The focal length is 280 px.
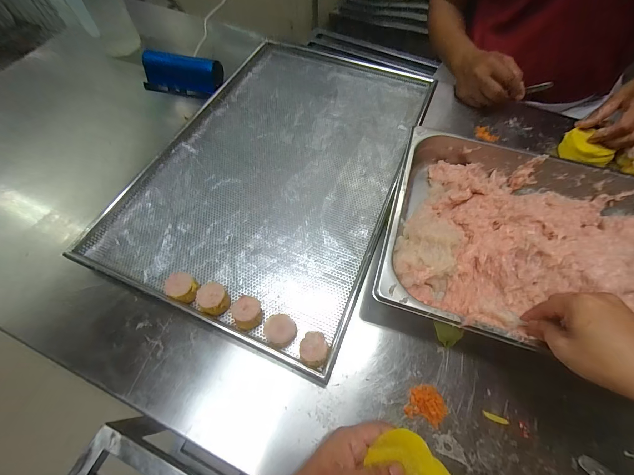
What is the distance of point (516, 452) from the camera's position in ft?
1.06

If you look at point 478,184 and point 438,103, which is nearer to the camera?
point 478,184

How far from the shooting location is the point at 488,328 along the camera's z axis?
0.32 meters

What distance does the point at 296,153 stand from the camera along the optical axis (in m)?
0.53

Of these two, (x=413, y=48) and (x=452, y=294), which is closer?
(x=452, y=294)

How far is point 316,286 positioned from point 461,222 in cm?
25.2

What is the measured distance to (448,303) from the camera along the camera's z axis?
38.7cm

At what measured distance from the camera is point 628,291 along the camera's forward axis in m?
0.31

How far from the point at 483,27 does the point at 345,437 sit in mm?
877

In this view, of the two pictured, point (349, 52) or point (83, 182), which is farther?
point (349, 52)

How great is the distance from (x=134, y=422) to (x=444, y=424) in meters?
0.62

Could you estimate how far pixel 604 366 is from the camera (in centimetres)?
24.7

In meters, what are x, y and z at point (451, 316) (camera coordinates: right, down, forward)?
(0.157, 0.093, 0.326)

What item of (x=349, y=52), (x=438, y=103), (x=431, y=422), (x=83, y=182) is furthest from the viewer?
(x=349, y=52)

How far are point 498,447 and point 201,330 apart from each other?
39.2cm

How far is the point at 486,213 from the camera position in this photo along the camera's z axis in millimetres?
432

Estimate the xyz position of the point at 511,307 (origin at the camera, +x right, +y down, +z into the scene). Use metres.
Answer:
(0.264, 0.096, 0.378)

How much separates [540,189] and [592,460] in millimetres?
387

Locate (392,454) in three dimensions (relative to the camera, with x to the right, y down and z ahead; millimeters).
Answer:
(74, 213, 273)

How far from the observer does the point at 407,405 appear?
344mm

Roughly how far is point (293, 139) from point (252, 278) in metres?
0.29

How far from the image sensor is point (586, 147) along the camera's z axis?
50.7cm

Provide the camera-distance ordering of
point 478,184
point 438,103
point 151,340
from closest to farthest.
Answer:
point 151,340, point 478,184, point 438,103
